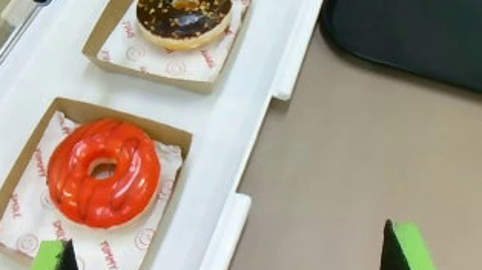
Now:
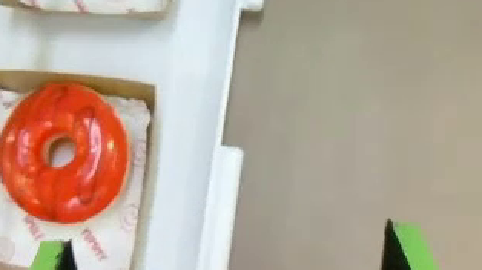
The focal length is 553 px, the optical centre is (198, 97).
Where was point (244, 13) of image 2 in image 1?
[274, 100]
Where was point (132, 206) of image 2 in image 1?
[149, 230]
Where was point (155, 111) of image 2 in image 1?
[187, 159]
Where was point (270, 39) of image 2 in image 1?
[292, 128]
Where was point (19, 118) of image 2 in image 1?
[75, 137]
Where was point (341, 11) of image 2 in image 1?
[352, 115]
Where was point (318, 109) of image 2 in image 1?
[319, 186]
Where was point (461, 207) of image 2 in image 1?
out of view
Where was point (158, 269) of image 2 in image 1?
out of view
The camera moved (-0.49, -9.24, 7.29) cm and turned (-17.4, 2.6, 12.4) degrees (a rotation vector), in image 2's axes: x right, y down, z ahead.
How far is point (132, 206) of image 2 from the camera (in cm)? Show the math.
Match in image 1: (149, 230)
Lens distortion: small
Corrected for the turn = (149, 230) rotated by (17.4, -2.6, -12.4) degrees = (136, 71)
Parallax in y = 71 - 206 = -135 px
Pixels from centre = 71 - 97 = -26 px
Depth = (focal length * move down - pixels from centre * move ahead) / parallax = (553 * (-9.24) - (-26) * 7.29) / (-135) = (-5109.72 - (-189.54)) / (-135) = -4920.18 / (-135) = 36.4 cm
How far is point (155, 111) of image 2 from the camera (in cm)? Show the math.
Match in image 1: (187, 159)
Lens distortion: small
Corrected for the turn = (187, 159) rotated by (17.4, -2.6, -12.4) degrees = (157, -6)
Parallax in y = -6 - 111 = -117 px
Pixels from centre = -6 - 97 = -103 px
Depth = (focal length * move down - pixels from centre * move ahead) / parallax = (553 * (-9.24) - (-103) * 7.29) / (-117) = (-5109.72 - (-750.87)) / (-117) = -4358.85 / (-117) = 37.3 cm
